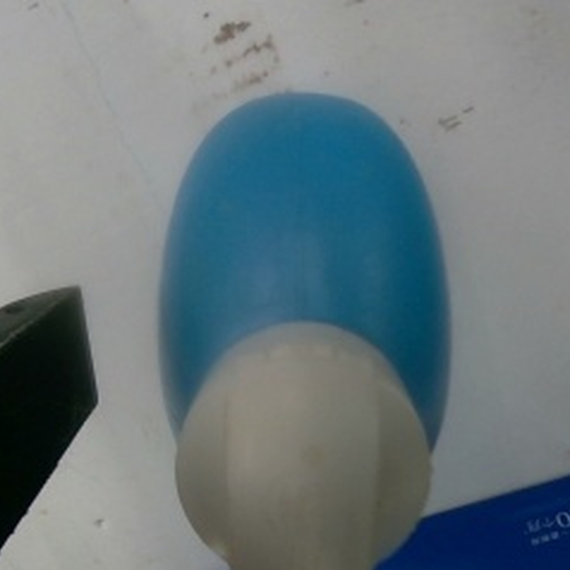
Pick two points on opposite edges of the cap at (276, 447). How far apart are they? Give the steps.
True size ≈ 3.2 cm
Edges: (178, 447), (427, 447)
Size in pixels = 427 − 178 = 249 px
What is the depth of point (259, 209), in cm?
8.1
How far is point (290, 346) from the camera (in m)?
0.07
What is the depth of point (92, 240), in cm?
24.9
